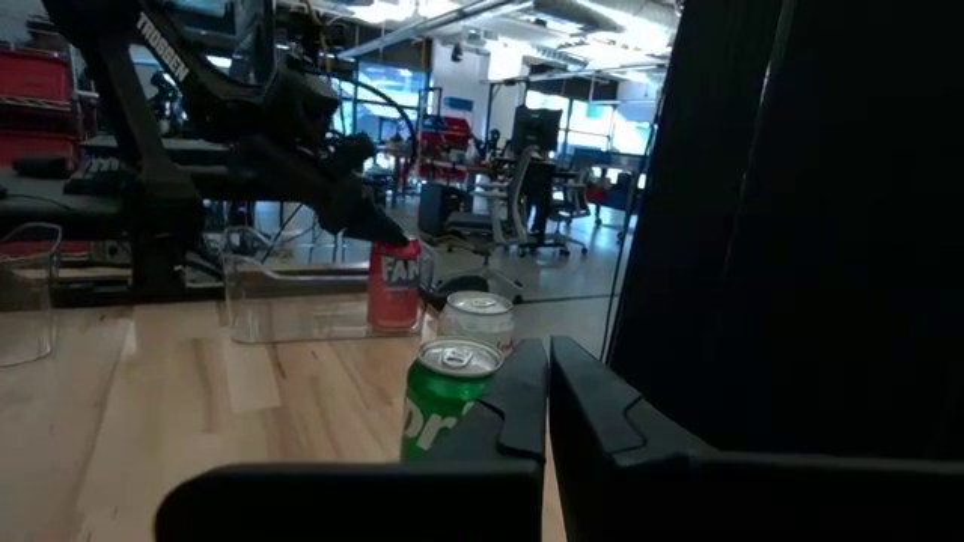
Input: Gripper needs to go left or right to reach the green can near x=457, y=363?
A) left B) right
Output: A)
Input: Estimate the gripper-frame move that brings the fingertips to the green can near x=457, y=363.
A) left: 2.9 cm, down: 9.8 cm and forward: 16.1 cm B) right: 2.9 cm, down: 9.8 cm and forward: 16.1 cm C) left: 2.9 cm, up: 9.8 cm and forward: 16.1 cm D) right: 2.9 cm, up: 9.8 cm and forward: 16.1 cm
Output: A)
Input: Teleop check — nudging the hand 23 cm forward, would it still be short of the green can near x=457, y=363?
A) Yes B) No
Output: B)
